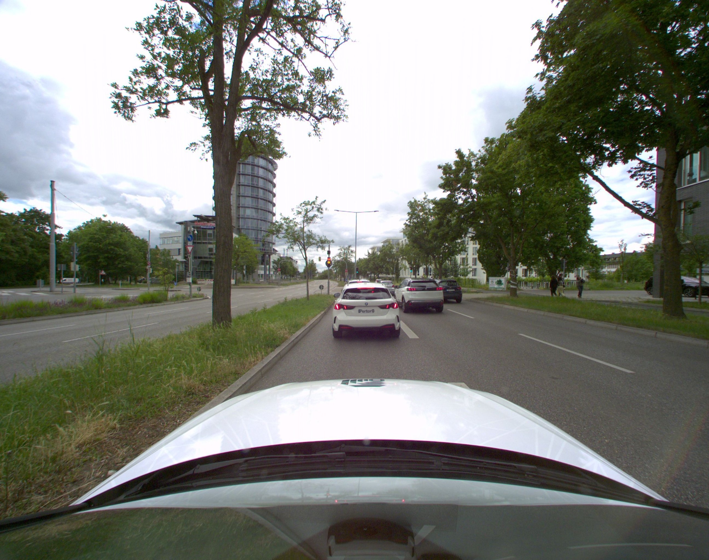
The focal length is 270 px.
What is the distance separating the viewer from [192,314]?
502 inches

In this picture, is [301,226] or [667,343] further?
[301,226]

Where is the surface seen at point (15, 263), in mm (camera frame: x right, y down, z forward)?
(-60952, -2579, 46955)

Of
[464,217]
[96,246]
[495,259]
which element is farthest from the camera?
[96,246]

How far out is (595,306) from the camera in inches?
466

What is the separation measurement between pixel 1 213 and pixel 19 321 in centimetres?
2036

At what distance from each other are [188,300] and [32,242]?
64.0 m

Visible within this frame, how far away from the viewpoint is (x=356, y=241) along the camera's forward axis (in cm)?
3898

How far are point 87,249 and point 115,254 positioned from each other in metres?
4.06

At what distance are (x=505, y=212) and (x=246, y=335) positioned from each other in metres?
16.4

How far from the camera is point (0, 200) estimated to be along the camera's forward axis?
21479mm

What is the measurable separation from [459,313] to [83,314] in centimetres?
1806

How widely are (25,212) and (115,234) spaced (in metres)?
26.6

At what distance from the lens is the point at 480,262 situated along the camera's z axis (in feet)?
108

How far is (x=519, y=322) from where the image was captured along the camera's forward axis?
914 centimetres

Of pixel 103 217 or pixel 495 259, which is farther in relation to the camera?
pixel 103 217

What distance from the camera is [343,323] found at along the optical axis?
6.81 m

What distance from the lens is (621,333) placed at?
7.14 meters

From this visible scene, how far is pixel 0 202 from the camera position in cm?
2156

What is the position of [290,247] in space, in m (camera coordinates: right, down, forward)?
(-4.36, -1.91, 16.84)

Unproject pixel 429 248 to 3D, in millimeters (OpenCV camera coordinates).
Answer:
(8362, -3588, 31902)

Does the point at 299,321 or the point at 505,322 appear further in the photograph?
the point at 505,322

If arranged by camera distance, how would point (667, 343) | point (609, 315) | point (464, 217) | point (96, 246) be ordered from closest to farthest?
1. point (667, 343)
2. point (609, 315)
3. point (464, 217)
4. point (96, 246)
